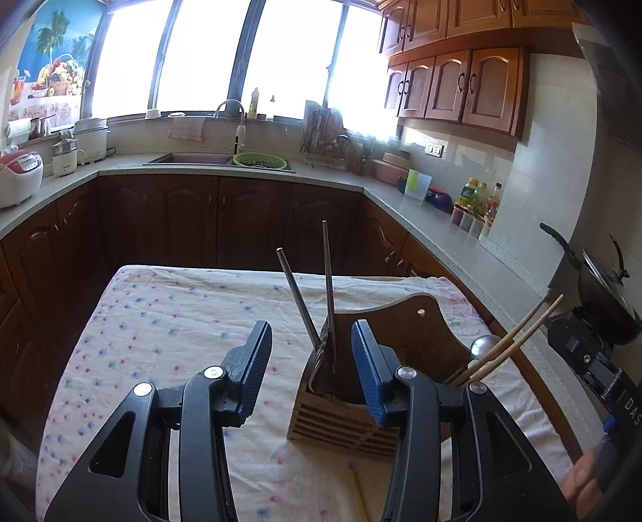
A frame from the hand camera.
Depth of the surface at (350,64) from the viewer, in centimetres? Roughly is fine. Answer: 142 cm
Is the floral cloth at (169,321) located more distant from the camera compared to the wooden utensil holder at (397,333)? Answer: yep
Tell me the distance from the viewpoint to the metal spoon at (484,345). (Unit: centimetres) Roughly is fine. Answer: 18 cm
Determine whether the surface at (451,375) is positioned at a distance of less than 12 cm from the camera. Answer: nope
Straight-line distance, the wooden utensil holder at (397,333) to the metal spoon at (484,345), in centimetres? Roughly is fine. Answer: 9 cm
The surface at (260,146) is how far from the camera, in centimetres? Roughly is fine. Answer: 146 cm
